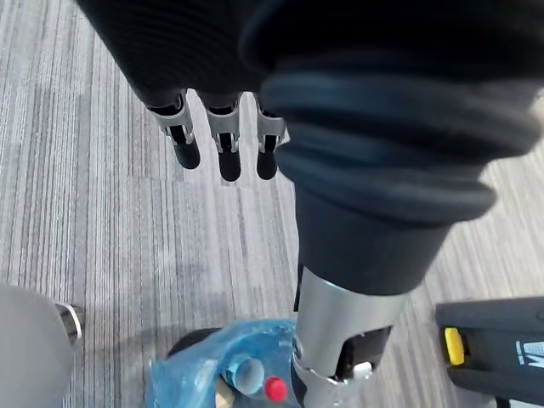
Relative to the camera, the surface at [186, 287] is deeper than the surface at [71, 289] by 88 mm.
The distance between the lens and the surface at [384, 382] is 712 mm.
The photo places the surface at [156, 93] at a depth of 95 mm.
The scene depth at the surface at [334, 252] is 67 mm.
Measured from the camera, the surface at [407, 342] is 802 mm away.
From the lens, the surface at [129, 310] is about 468 mm away.
